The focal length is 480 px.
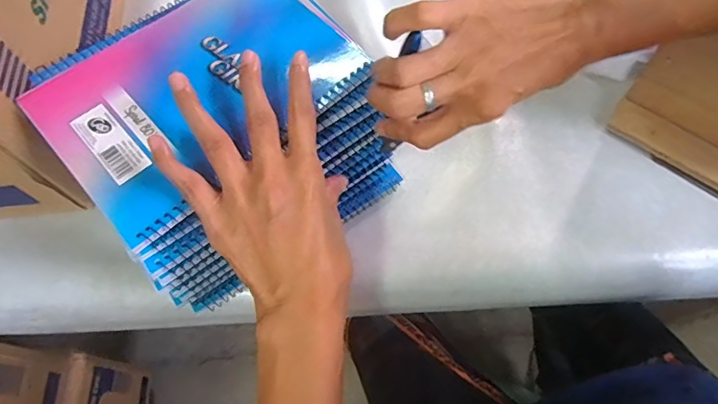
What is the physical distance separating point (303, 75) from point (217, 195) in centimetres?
9.4

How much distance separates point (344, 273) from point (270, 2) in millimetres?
213

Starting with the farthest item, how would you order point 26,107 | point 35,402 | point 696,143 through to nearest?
1. point 35,402
2. point 696,143
3. point 26,107

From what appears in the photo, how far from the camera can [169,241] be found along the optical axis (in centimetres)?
30.8

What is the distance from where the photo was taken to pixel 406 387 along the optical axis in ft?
1.648

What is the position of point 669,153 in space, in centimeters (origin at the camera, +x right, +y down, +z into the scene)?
(27.1, -4.3, 41.3)

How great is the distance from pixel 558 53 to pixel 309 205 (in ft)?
0.544

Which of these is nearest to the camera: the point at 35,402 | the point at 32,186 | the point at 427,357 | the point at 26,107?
the point at 26,107

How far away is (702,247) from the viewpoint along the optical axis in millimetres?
392

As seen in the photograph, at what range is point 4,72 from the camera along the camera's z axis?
322 millimetres

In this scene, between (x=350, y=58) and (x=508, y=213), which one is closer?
(x=350, y=58)

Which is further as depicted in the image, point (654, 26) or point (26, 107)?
point (26, 107)

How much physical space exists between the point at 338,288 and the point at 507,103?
5.72 inches

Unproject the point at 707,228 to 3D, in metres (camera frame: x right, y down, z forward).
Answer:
(0.292, 0.022, 0.397)

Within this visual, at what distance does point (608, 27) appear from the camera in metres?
0.258

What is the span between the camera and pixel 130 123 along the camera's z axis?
0.319 meters

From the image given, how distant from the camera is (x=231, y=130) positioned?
1.035 feet

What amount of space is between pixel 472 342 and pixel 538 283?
80.7 cm

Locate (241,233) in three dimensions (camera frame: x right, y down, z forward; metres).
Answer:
(-0.067, 0.018, 0.279)

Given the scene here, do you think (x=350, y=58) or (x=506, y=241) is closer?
(x=350, y=58)

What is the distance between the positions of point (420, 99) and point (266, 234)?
0.115 m

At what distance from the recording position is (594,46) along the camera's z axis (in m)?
0.264

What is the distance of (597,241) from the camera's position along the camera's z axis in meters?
0.389
